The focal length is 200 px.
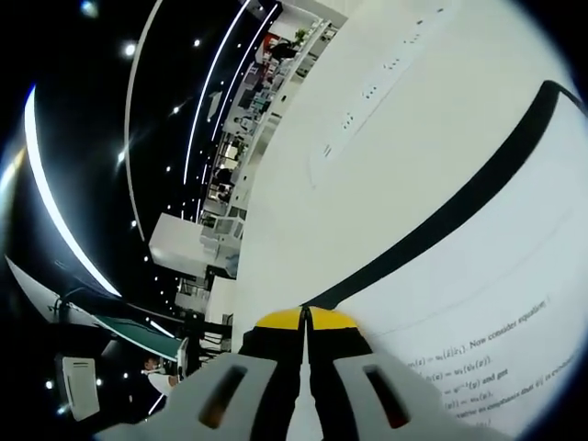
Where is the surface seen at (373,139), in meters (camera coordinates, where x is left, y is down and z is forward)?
(-0.057, -0.068, 0.136)

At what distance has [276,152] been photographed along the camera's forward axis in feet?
1.754

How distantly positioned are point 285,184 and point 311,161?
97 mm

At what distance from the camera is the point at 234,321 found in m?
0.443

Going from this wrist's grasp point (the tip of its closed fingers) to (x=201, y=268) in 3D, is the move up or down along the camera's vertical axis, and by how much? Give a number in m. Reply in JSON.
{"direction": "down", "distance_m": 0.942}

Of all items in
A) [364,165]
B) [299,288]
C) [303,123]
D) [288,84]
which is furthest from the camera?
[288,84]

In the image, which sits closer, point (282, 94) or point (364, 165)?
point (364, 165)

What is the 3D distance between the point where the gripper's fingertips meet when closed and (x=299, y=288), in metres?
0.056

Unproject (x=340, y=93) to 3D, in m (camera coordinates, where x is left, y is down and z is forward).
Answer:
(-0.054, -0.185, 0.224)

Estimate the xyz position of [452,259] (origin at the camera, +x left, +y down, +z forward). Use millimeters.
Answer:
(-56, 13, 56)

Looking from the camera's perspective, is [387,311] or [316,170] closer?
[387,311]

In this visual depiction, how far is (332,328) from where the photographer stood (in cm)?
8.2

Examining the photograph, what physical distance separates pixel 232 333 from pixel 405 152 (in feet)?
1.706

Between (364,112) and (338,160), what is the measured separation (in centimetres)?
5.6

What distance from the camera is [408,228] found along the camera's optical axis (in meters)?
0.088

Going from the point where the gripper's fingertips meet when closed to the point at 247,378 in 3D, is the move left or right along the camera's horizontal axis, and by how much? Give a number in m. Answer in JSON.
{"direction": "left", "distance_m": 0.021}

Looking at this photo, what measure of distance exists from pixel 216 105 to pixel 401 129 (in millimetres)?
6487

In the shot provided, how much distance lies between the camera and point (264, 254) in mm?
332

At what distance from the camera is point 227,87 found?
468.8 cm

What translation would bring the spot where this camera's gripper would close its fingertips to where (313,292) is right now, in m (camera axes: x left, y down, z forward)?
(-0.006, -0.005, 0.029)

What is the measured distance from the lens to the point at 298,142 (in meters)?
0.340

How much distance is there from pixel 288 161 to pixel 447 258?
0.337 meters

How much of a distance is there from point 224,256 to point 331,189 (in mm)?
4040

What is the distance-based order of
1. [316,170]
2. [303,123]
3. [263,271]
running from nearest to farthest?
[316,170] < [263,271] < [303,123]

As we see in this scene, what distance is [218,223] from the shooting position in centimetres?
302.3

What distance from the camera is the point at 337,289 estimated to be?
4.95 inches
